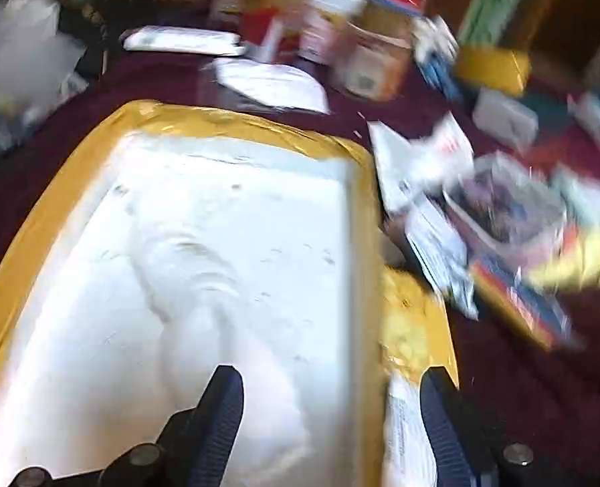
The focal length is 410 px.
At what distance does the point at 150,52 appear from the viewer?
1.343 feet

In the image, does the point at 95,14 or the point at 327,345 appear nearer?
the point at 327,345

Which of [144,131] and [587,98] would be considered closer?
[144,131]

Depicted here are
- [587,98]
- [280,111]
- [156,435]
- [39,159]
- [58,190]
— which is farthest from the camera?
[587,98]

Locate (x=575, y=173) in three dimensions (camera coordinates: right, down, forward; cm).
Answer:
(34.6, -9.5, 43.2)

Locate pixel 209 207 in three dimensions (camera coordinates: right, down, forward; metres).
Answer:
(-0.061, -0.024, 0.269)

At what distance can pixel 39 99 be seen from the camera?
72.8 centimetres

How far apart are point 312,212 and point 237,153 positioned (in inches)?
2.84

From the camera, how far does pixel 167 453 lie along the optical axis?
0.07 metres

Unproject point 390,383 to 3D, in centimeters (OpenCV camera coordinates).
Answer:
(4.1, 6.4, 17.7)

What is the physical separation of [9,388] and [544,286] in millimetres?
363

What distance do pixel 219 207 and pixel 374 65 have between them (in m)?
0.24

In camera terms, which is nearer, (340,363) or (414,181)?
(340,363)

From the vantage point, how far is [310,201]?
0.29m

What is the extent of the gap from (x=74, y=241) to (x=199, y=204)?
87 mm

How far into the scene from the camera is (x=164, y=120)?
281 mm

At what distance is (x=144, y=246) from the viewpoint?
9.36 inches

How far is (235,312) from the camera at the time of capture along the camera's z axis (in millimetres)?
223

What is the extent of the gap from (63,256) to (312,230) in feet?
0.52

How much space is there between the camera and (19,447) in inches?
5.78

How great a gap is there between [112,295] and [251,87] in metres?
0.27

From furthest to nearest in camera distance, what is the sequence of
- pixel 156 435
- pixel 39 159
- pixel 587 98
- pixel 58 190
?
pixel 587 98 → pixel 39 159 → pixel 58 190 → pixel 156 435

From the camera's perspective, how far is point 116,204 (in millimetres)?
251
